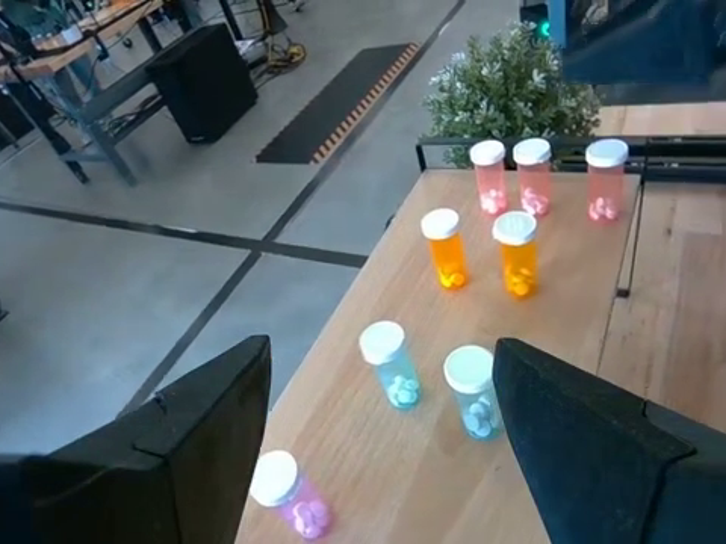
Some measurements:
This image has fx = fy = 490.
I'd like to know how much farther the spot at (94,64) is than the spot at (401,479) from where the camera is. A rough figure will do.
2.5m

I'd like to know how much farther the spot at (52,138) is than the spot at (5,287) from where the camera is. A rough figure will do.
0.6m

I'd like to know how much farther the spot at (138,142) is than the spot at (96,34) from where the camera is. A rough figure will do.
1.0m

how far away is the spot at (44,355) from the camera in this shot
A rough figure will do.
2.1m

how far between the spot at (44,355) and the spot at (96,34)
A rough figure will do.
1.7m

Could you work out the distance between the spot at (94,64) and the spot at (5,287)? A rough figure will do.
1.4m

